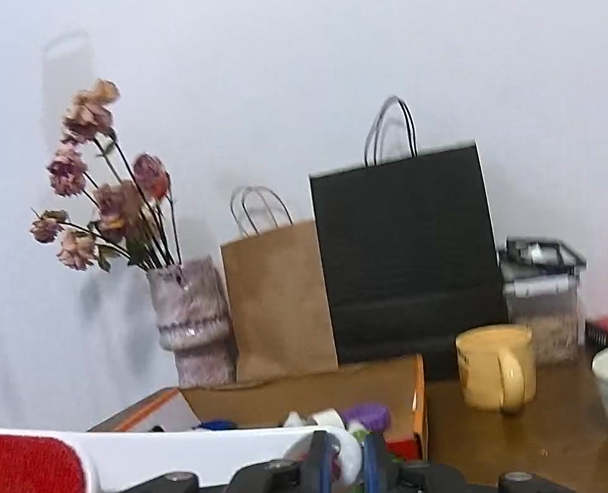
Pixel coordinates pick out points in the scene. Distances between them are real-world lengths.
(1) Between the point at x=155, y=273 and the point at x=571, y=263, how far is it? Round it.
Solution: Close to 65 cm.
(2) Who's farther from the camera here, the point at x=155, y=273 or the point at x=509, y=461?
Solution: That would be the point at x=155, y=273.
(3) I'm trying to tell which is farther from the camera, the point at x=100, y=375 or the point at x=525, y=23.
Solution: The point at x=100, y=375.
